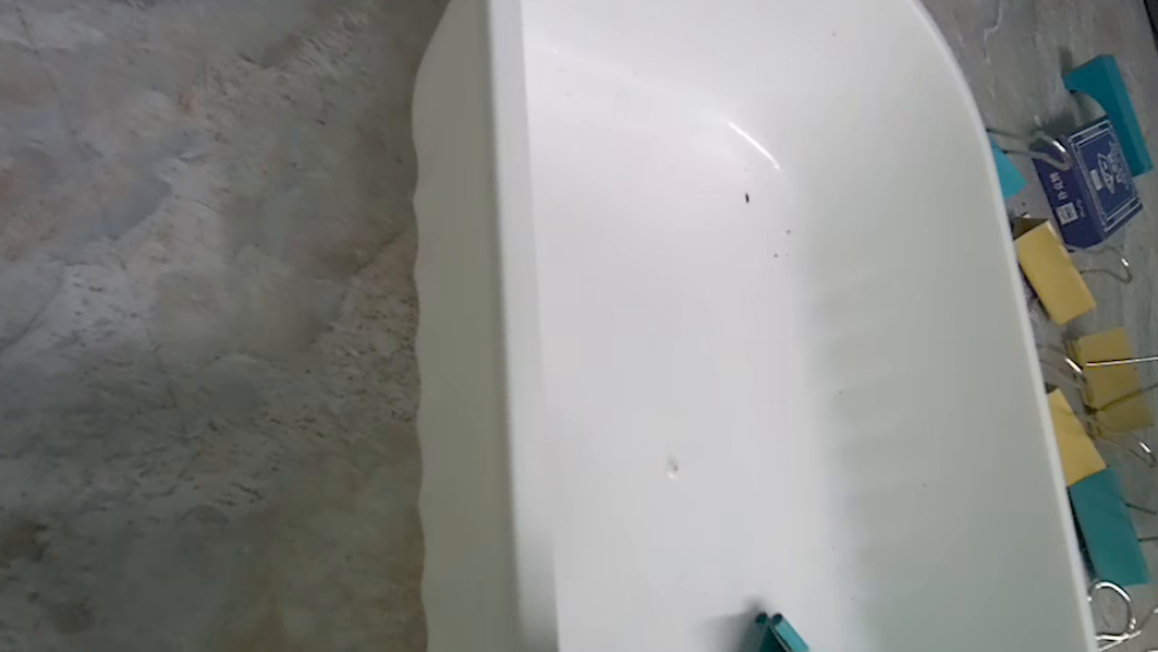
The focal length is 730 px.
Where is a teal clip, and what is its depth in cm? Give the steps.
Location: (1096, 79)
Endpoints: (1086, 63), (1141, 174)
Size in pixels = sqrt((1141 - 1086)^2 + (174 - 63)^2) = 124 px
Actual size: about 7.6 cm
Distance = focal length * actual size / size in pixels = 730 * 7.6 / 124 = 44.7 cm
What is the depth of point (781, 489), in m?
0.215
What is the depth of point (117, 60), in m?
0.136
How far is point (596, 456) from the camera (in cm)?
17.7
